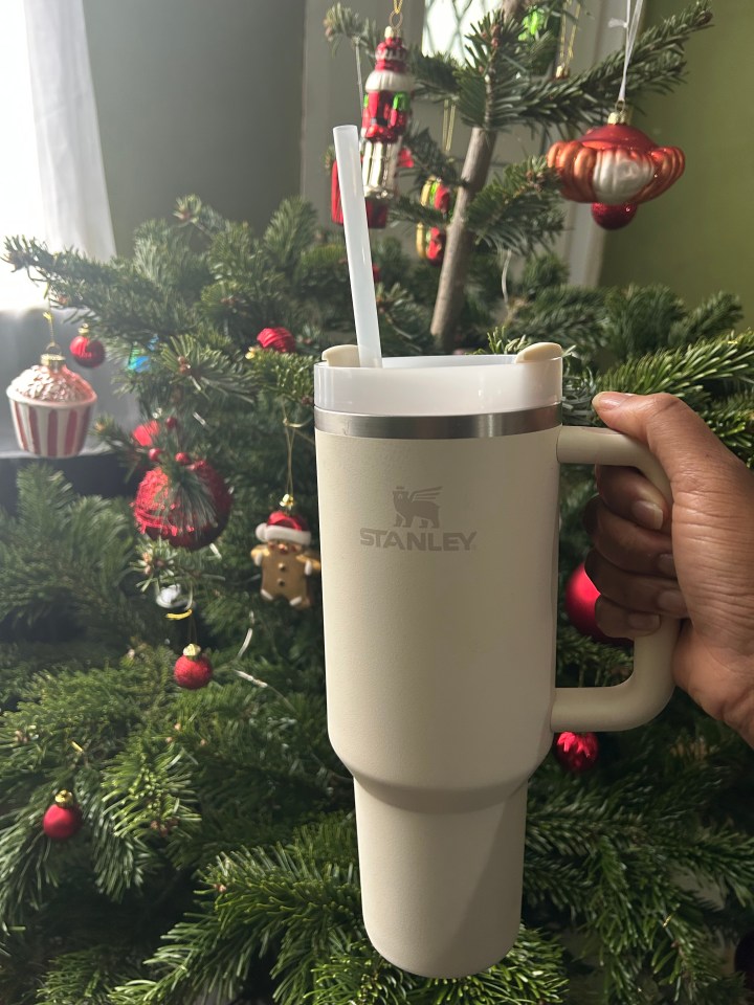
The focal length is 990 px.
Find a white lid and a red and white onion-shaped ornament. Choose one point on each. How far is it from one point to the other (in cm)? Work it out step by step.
White lid: at (440, 384), depth ≈ 39.6 cm
Red and white onion-shaped ornament: at (615, 168), depth ≈ 58.2 cm
Offset in the image plane ≈ 18.8 cm
Depth offset = 58.2 − 39.6 = 18.6 cm
Total distance = √(offset in the image plane² + depth offset²) = √(18.8² + 18.6²) = 26.4 cm
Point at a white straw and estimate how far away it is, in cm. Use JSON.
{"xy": [358, 245], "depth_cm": 42.8}
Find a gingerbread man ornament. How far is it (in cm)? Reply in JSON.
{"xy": [286, 559], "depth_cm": 59.8}
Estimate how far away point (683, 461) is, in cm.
44.1
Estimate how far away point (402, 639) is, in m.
0.41
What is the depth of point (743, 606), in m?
0.46
